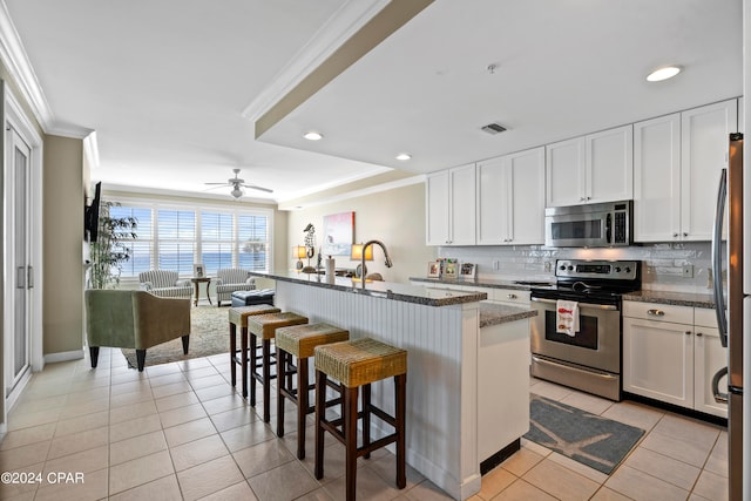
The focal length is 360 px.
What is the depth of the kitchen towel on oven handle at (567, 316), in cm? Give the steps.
Edges: (568, 300), (568, 335)
Physical size ≈ 30.2 cm
Size in pixels = 335 - 300 = 35 px
Distance = focal length · physical size / size in pixels = 360 · 30.2 / 35 = 310.6 cm
